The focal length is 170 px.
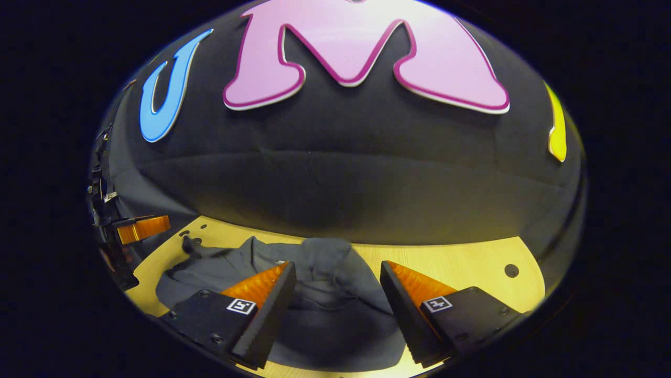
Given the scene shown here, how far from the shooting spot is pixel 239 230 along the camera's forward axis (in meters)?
0.433

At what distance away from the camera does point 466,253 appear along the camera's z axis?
29.4 cm

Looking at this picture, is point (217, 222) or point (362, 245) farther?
point (217, 222)

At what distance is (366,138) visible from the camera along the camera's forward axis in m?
0.186

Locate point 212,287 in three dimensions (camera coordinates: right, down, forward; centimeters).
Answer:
(-25.6, 21.9, 22.0)

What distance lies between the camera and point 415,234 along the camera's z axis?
308 millimetres

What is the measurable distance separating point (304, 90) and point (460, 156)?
0.214 metres

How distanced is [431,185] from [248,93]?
0.928ft

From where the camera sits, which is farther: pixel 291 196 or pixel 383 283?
pixel 291 196

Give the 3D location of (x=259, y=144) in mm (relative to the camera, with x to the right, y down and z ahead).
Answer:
(-108, -78, 212)

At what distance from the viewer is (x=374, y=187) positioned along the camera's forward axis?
235 mm

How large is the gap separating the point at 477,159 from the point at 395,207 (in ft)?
0.512

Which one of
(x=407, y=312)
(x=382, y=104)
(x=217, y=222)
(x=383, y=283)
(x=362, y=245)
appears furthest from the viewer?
(x=217, y=222)

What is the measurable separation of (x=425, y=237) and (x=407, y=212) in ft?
0.356

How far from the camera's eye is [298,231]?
36.6 cm

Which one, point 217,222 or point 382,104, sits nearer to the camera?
point 382,104

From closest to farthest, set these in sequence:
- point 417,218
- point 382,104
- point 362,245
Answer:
1. point 382,104
2. point 417,218
3. point 362,245

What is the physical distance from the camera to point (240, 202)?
32.8cm

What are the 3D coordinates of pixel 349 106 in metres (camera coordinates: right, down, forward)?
(0.015, -0.108, 0.161)

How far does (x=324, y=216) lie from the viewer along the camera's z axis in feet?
0.996

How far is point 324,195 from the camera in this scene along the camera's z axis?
264mm

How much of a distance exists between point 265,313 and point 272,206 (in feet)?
0.882

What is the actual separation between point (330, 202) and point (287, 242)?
0.199m
